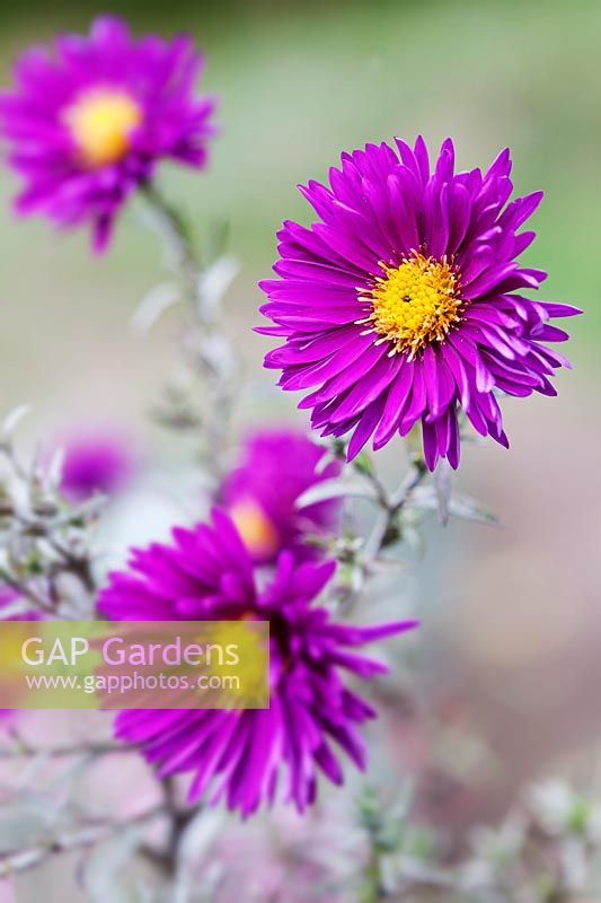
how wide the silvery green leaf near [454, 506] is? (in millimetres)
3 millimetres

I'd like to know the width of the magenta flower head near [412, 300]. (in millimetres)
37 millimetres

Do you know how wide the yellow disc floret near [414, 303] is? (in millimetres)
12 millimetres

